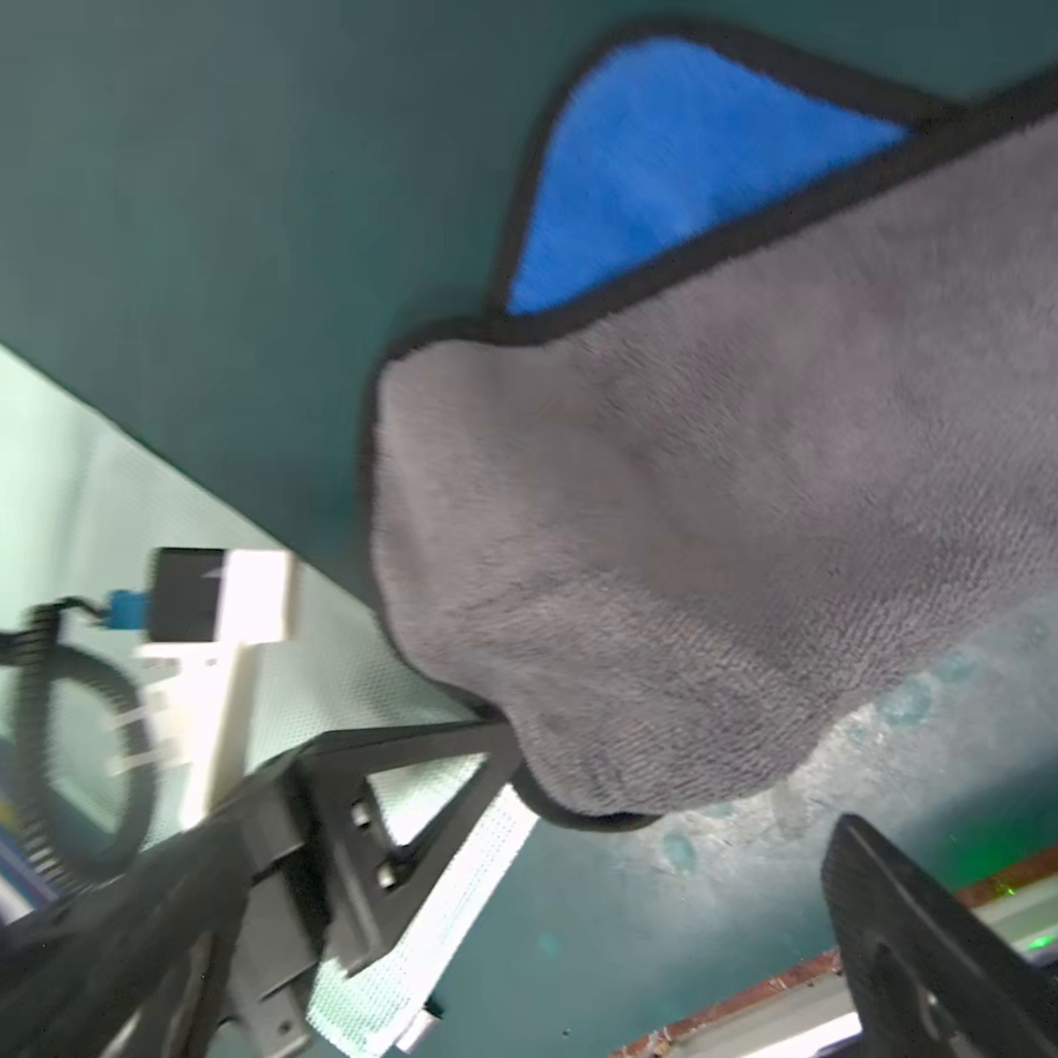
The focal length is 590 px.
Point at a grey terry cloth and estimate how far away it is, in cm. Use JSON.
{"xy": [717, 487], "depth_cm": 18.8}
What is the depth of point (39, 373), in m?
0.29
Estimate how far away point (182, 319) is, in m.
0.25
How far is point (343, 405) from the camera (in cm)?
23.4
